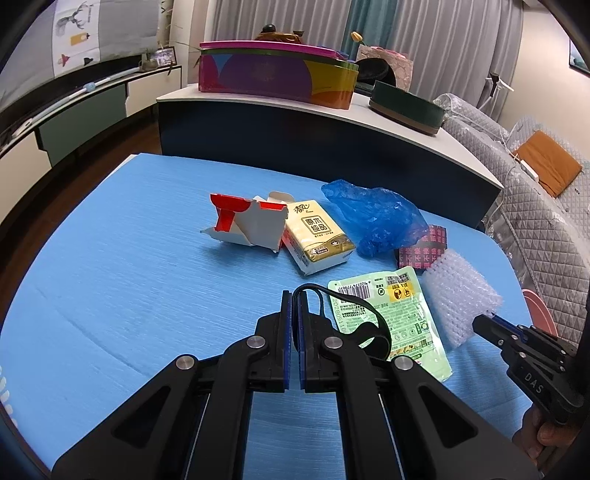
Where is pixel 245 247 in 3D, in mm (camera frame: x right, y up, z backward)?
(-48, -6, -216)

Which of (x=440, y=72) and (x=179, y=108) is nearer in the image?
(x=179, y=108)

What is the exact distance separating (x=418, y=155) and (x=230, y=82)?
0.947 ft

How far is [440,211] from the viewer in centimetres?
31.2

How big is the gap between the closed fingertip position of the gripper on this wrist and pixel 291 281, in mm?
68

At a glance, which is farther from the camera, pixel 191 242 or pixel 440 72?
pixel 440 72

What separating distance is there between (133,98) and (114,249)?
1313 millimetres

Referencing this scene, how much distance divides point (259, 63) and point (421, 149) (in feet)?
0.827

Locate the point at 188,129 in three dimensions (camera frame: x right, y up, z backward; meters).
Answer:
(-0.163, 0.170, -0.289)

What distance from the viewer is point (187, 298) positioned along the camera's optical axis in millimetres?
168

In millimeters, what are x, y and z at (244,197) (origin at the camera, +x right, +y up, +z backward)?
(-61, 53, -268)

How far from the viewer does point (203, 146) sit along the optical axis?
1.009 ft

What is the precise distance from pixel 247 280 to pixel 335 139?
20.8cm

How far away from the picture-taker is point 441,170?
26.7cm

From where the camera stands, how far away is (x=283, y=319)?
0.093 metres

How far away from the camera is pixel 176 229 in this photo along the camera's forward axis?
0.216 metres

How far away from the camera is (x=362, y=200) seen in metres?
0.214

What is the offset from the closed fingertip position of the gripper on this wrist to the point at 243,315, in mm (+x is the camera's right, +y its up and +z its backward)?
(-40, -24, -38)

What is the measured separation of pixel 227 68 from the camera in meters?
0.250

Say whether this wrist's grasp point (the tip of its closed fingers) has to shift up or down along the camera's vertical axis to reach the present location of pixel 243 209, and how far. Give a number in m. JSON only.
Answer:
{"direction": "up", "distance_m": 0.057}

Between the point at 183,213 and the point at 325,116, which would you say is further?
the point at 325,116

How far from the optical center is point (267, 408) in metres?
0.122

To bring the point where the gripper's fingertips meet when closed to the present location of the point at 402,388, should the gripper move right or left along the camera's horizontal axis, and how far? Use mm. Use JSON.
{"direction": "right", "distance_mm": 33}

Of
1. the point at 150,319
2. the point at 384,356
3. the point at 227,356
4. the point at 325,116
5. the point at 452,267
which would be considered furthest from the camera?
the point at 325,116

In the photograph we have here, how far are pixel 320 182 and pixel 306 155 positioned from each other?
4.3cm

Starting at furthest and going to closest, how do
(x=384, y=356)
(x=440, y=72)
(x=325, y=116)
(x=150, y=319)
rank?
(x=440, y=72) > (x=325, y=116) > (x=150, y=319) > (x=384, y=356)

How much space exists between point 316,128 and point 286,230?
6.07 inches
